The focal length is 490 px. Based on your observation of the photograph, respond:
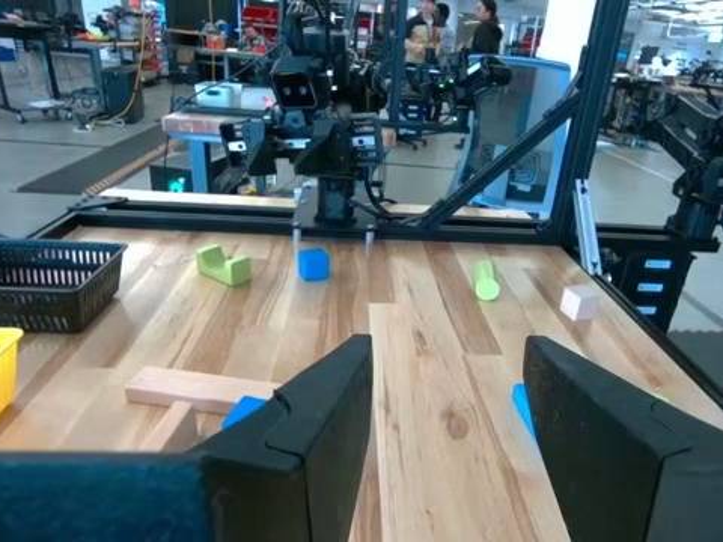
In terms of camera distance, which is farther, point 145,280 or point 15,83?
point 15,83

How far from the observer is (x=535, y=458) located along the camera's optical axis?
35.8cm

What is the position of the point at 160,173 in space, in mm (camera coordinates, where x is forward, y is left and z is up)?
(2704, 1053, 514)

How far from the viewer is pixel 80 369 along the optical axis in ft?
1.448

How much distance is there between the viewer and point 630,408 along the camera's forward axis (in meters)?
0.068

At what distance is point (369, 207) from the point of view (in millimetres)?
782

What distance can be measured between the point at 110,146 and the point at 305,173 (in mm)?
4227

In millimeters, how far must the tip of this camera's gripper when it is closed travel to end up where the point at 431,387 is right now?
337

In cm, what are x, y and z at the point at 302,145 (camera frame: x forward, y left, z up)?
(54.8, 6.4, 13.9)

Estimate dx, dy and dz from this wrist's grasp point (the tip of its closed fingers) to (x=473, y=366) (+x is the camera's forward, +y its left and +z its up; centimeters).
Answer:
(35.4, -8.7, -7.2)

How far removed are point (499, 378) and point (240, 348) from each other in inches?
9.76

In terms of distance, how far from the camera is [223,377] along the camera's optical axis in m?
0.417

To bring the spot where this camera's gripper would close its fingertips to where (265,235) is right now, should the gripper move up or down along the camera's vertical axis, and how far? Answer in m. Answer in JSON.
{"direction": "up", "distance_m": 0.072}

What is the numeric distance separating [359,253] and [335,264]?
0.050 metres

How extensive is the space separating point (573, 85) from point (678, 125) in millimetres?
272

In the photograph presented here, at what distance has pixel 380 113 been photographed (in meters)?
0.588

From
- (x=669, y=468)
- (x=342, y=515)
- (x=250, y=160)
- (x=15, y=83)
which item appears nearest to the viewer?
(x=669, y=468)

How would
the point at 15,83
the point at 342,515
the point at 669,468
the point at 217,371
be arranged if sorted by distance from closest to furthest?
the point at 669,468 → the point at 342,515 → the point at 217,371 → the point at 15,83

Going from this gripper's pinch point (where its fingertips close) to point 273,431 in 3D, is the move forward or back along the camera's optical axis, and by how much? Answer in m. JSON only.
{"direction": "back", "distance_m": 0.042}

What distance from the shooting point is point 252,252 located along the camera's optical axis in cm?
68.7

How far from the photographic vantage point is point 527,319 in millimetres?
546

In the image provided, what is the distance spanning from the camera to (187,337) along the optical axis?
0.493 metres

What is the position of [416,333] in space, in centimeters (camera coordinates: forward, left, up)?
(51.2, -5.9, -6.6)

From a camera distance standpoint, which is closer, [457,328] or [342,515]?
[342,515]

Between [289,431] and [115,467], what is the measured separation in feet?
0.099

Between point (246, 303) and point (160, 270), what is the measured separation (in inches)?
5.49
